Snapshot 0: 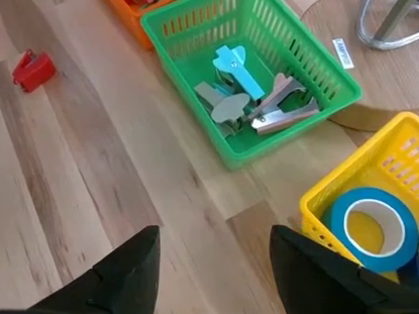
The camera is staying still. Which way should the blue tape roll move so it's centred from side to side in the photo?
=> left
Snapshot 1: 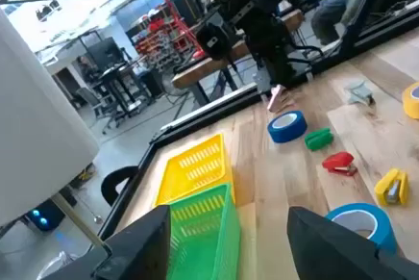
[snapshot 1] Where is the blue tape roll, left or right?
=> right
